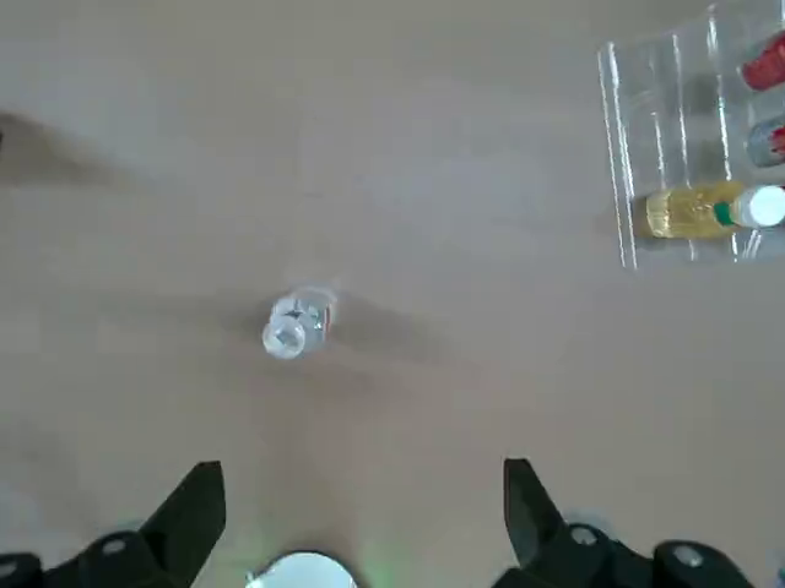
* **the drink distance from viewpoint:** 48.0 cm
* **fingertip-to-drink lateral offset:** left by 9.6 cm
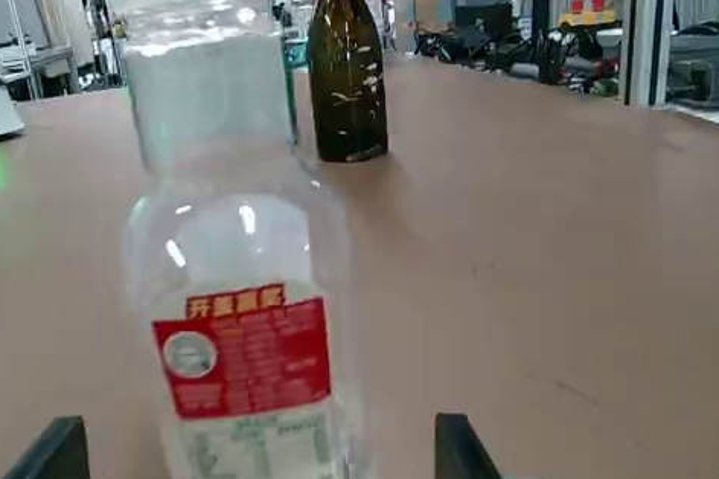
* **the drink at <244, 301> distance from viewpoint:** 13.5 cm
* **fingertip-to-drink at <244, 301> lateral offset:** left by 0.4 cm
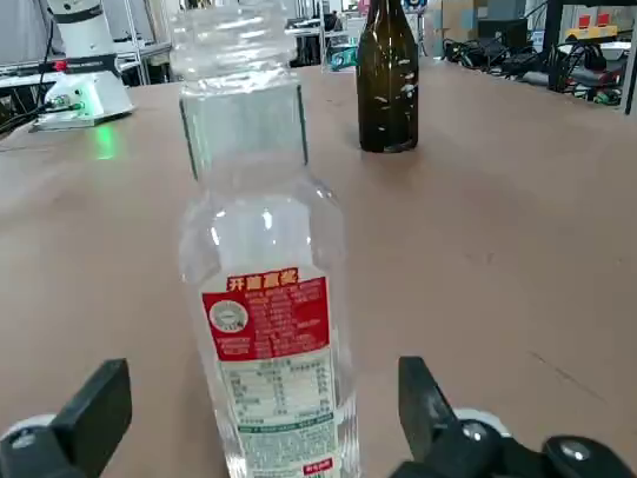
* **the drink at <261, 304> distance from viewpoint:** 14.8 cm
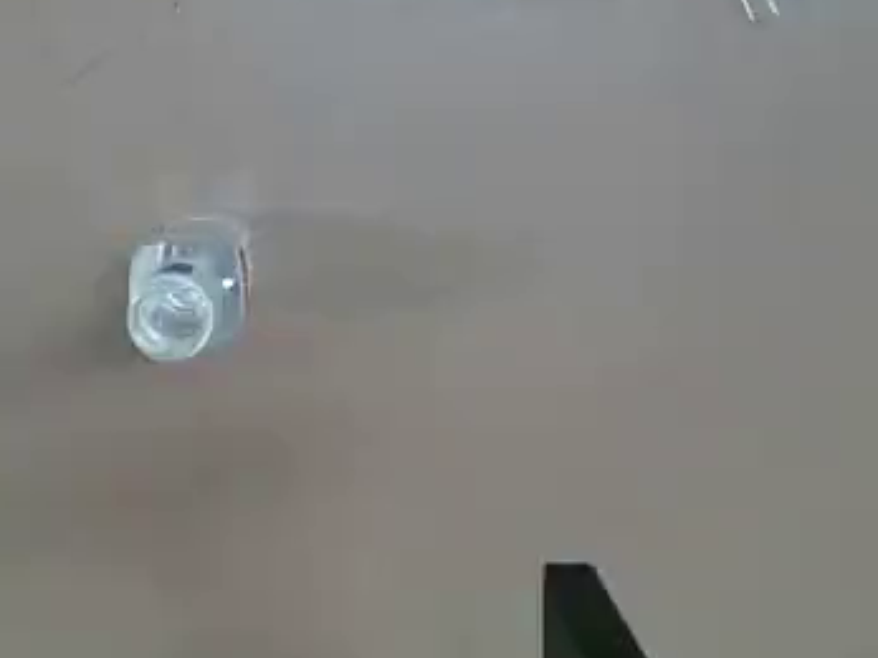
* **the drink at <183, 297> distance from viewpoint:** 49.7 cm
